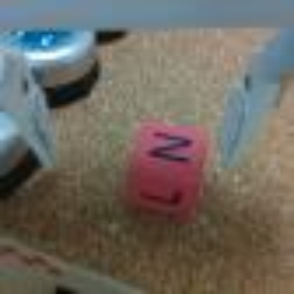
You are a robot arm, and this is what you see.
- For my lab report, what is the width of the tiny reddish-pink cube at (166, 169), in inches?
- 1.2 inches.
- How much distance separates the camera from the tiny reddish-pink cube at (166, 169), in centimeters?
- 17.1 centimeters.
